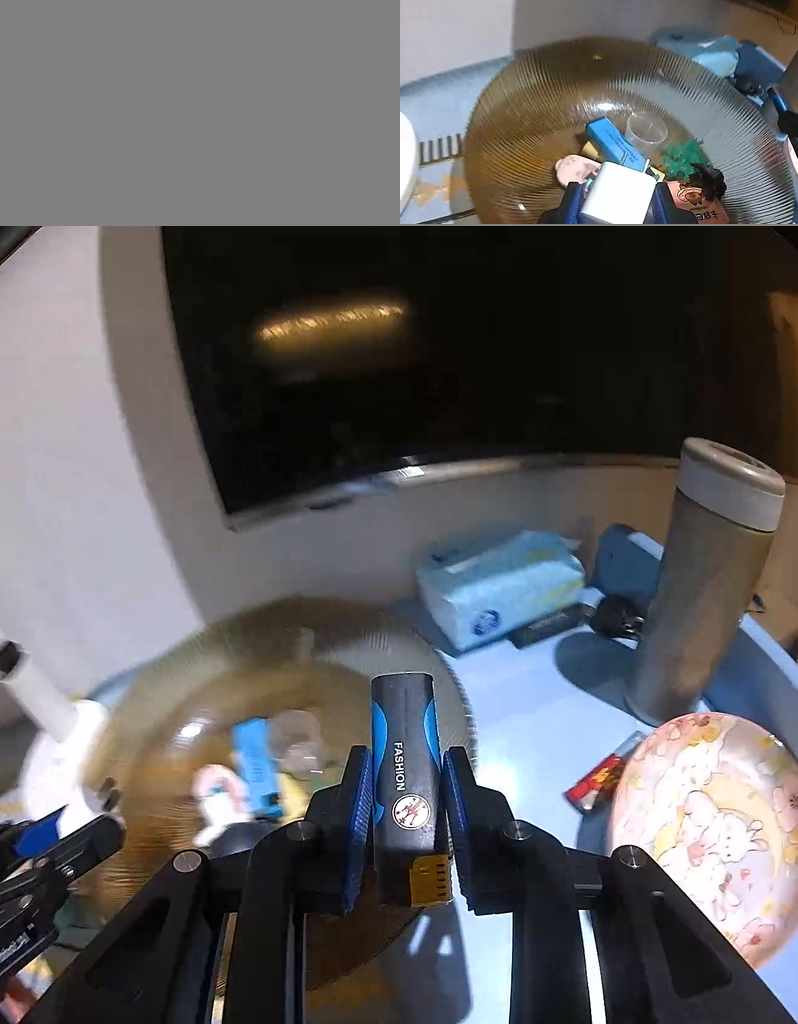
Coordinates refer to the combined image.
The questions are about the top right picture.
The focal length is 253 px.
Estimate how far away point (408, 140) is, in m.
0.174
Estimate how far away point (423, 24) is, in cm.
18.9
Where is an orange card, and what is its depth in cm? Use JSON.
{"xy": [701, 208], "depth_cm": 19.1}
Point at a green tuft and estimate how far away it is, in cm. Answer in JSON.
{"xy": [680, 157], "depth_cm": 23.7}
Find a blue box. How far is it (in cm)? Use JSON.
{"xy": [614, 144], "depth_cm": 22.5}
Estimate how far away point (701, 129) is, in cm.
27.7
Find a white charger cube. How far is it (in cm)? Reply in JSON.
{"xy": [617, 206], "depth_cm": 10.4}
